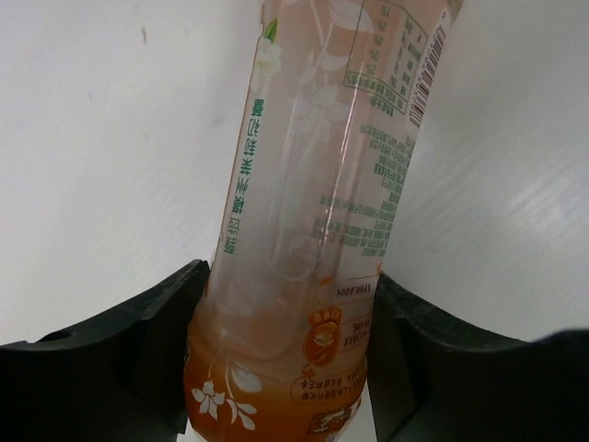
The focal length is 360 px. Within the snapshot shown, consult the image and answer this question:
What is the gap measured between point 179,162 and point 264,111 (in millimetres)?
68

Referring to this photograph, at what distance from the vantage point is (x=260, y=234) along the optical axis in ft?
0.303

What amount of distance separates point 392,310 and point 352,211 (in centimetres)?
2.7

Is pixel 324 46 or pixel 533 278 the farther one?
pixel 533 278

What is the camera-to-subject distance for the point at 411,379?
0.248ft

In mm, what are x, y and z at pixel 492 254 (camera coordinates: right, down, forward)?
(75, 11, 137)

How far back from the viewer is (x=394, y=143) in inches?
3.86

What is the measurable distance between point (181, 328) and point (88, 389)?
1.85 inches

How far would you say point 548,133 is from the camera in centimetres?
13.2

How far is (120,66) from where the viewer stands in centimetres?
14.9

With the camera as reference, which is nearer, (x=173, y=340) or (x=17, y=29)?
(x=173, y=340)

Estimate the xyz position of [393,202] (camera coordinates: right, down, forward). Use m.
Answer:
(0.028, -0.007, 0.105)

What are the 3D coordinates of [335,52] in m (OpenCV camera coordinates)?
(0.009, -0.043, 0.088)

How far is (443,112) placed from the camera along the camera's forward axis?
13.6cm

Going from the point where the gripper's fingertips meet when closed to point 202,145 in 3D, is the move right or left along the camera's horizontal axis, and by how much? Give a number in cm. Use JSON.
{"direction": "left", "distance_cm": 3.3}

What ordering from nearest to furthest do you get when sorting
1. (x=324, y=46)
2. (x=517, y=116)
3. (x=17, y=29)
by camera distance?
(x=324, y=46) < (x=517, y=116) < (x=17, y=29)

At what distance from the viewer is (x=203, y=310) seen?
9.9 centimetres

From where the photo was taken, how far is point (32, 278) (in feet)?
0.524

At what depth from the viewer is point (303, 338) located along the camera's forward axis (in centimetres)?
9.1

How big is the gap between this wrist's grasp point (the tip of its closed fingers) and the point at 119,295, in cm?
7.3

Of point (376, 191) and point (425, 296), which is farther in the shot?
point (425, 296)

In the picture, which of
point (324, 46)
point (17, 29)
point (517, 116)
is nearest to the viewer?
point (324, 46)

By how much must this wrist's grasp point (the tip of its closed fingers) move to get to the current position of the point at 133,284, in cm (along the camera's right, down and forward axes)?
(-6.4, 0.9, 0.5)

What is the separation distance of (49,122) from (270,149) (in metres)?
0.120

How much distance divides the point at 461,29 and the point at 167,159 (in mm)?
125

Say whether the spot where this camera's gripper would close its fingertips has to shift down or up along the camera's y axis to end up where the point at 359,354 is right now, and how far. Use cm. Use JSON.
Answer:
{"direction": "down", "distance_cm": 2.0}

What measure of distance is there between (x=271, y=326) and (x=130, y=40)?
132 mm
